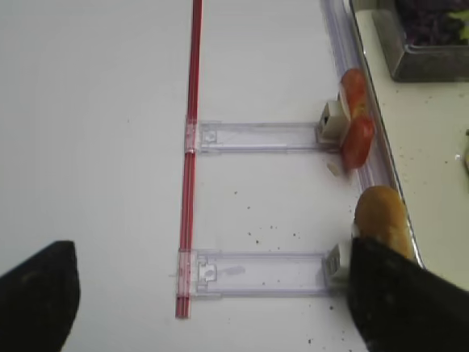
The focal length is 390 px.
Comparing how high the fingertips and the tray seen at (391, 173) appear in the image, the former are lower.
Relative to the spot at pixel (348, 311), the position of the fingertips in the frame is higher.
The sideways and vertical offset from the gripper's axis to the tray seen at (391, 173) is 16.6 cm to the right and 6.2 cm down.
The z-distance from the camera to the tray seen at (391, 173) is 36.4 cm.
